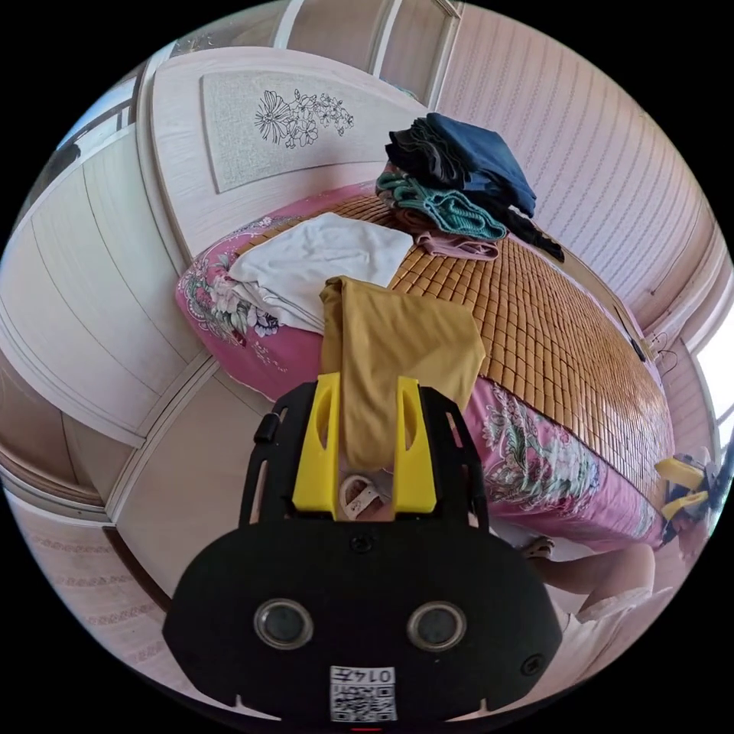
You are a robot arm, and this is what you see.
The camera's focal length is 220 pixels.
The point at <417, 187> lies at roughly 35 centimetres from the camera.
